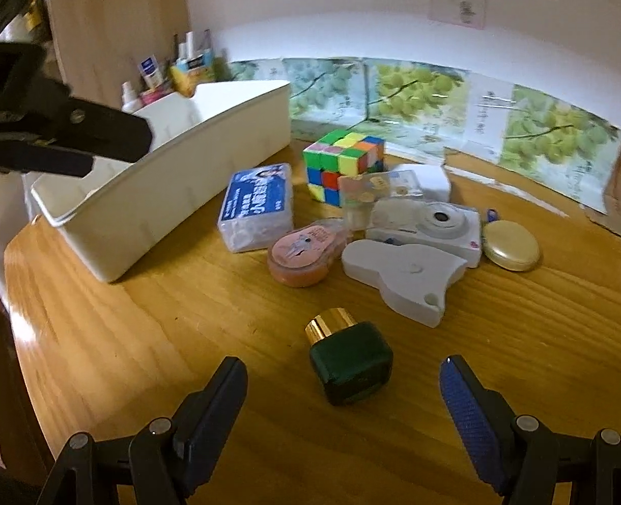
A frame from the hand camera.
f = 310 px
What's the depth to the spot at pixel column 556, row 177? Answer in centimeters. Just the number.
30.3

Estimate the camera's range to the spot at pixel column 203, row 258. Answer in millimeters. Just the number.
262

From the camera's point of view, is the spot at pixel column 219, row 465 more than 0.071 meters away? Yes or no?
Yes.

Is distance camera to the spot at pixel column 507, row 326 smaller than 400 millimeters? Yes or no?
Yes.

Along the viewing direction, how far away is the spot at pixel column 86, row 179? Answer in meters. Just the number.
0.372

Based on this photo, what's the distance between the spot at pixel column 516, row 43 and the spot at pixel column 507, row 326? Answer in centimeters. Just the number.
32.6

